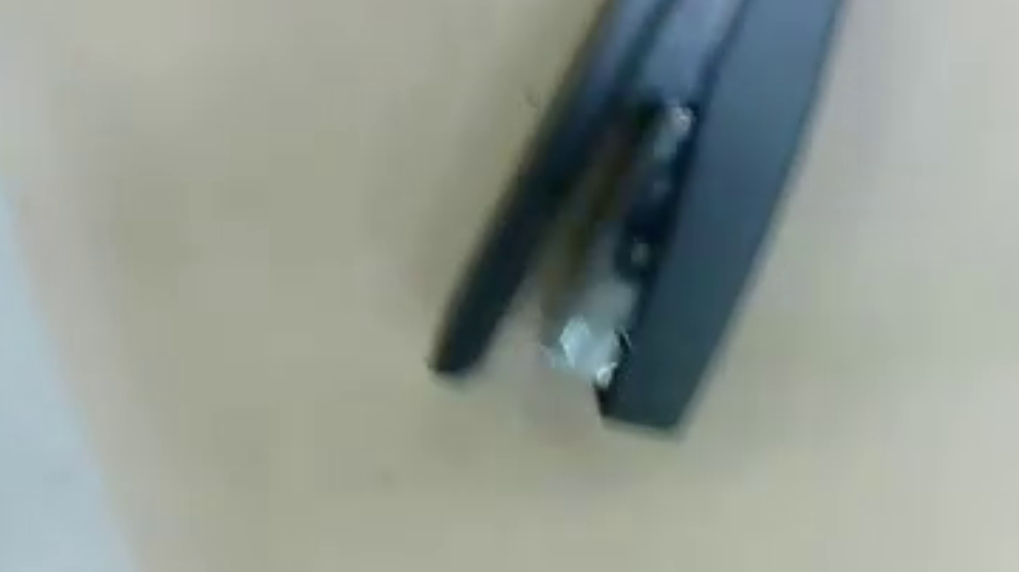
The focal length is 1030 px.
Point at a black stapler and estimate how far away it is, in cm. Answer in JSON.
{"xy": [689, 92], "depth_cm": 18.4}
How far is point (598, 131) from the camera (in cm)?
18.5
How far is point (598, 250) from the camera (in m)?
0.202
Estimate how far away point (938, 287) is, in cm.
22.4
